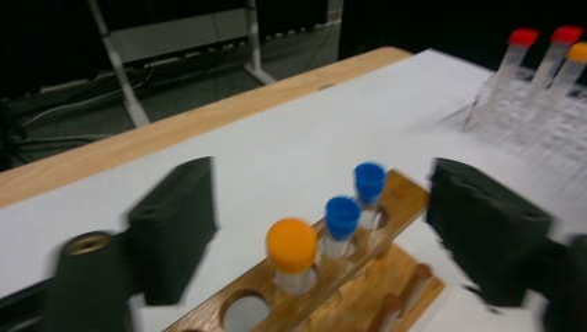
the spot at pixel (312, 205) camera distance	29.9 cm
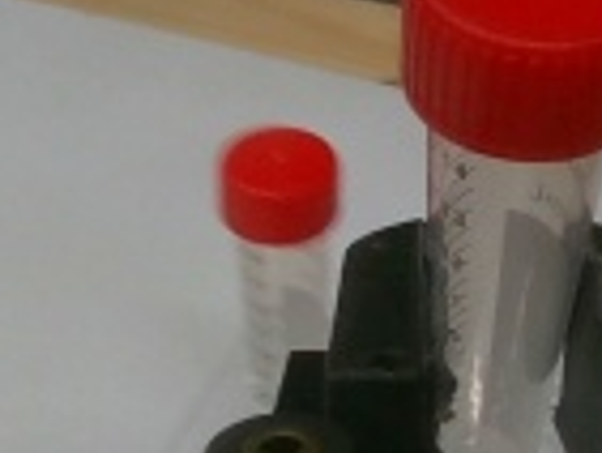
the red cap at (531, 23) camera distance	5.5 cm
